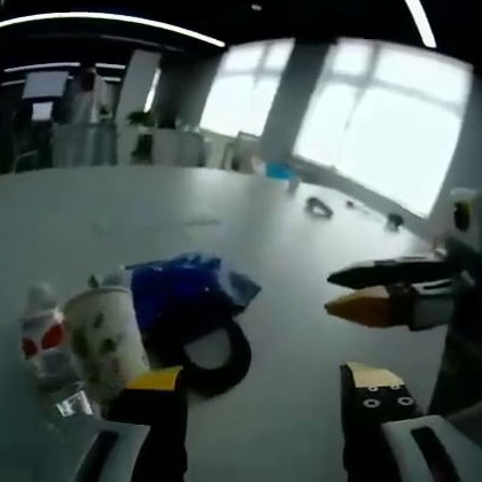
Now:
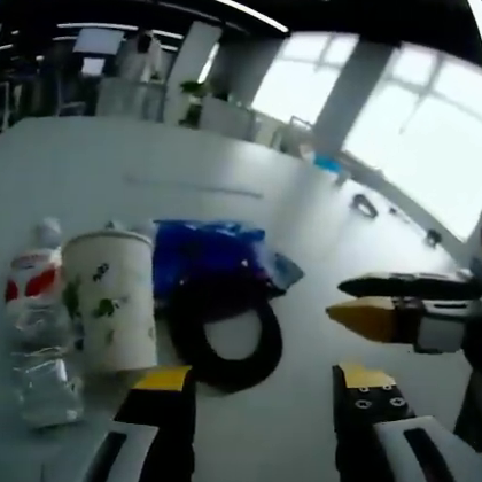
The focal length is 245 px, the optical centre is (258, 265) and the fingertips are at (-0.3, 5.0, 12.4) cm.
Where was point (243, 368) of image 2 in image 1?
[221, 377]
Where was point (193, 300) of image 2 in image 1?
[171, 328]
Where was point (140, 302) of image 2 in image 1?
[131, 337]
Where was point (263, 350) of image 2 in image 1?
[234, 359]
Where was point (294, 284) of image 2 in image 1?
[253, 298]
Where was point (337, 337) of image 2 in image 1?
[302, 337]
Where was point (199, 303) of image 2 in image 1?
[176, 330]
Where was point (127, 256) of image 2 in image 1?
[115, 305]
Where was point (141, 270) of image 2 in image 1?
[127, 313]
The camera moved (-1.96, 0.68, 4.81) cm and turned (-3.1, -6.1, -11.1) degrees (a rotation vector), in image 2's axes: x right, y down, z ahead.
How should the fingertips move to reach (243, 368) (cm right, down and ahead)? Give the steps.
Same point in image 1: (221, 377)
Lens distortion: too large to triangulate
Estimated depth ≈ 18.4 cm
Right of the camera ≈ -1.2 cm
Down from the camera ≈ 8.3 cm
Offset = (right, down, depth) − fingertips = (-1.2, 8.3, 18.4) − (-0.3, 5.0, 12.4) = (-0.9, 3.3, 6.0) cm
Would closing now pinch that exact spot? no
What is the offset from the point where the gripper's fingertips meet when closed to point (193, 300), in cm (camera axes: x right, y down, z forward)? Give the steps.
Same point in image 1: (171, 328)
Lens distortion: small
Corrected for the turn = (171, 328) rotated by (3.1, 6.1, 11.1) degrees = (191, 298)
Disparity in x = 191 − 193 = -2 px, too small to triangulate
Estimated depth ≈ 21.2 cm
Right of the camera ≈ -5.9 cm
Down from the camera ≈ 3.1 cm
Offset = (right, down, depth) − fingertips = (-5.9, 3.1, 21.2) − (-0.3, 5.0, 12.4) = (-5.6, -1.9, 8.8) cm
Would closing now pinch that exact spot? no
